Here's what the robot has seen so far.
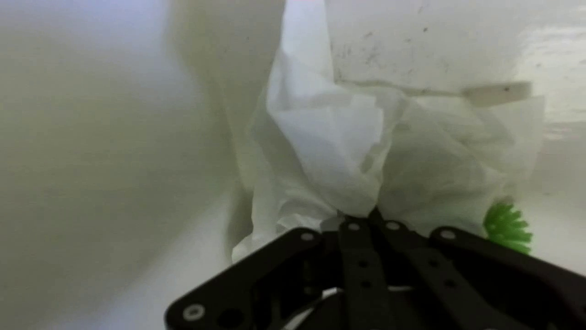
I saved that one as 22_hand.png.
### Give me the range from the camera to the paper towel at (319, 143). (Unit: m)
0.138 metres.

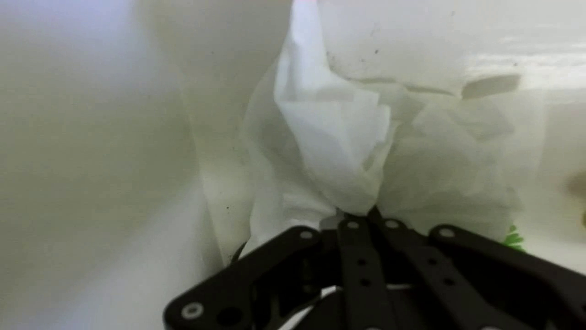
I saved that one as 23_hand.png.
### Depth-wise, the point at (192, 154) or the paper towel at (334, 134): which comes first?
The paper towel at (334, 134).

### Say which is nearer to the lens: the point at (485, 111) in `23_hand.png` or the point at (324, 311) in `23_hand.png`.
The point at (324, 311) in `23_hand.png`.

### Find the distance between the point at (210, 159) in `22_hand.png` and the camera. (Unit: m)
0.173 metres.

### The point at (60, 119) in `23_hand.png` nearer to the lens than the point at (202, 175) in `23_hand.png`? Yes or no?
Yes.

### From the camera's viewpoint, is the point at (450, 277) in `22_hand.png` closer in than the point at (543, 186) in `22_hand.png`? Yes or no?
Yes.

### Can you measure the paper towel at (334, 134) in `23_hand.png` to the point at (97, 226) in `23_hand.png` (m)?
0.098 metres.

